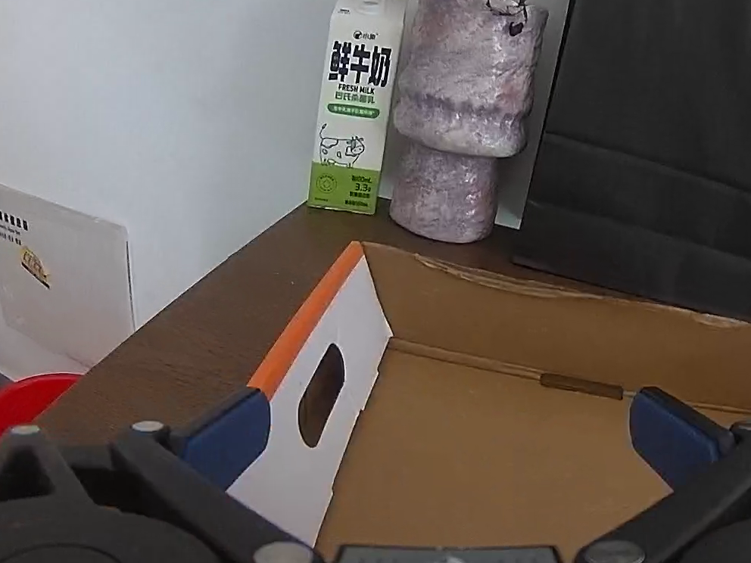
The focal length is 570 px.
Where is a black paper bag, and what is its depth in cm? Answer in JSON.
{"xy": [693, 69], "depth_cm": 46.3}
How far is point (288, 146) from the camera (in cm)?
68.1
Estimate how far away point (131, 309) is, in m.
0.838
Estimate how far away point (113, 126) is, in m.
0.724
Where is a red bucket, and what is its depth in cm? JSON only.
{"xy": [16, 407], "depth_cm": 75.8}
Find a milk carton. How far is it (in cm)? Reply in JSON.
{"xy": [369, 14], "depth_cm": 51.5}
